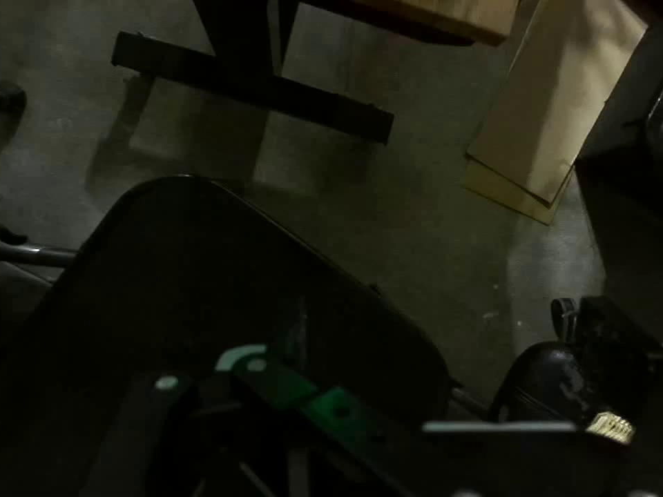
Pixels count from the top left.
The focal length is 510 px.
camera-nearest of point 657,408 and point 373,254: Point 657,408
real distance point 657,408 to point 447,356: 130 centimetres
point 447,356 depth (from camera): 134 centimetres
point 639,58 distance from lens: 131 centimetres
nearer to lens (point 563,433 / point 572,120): Point 563,433
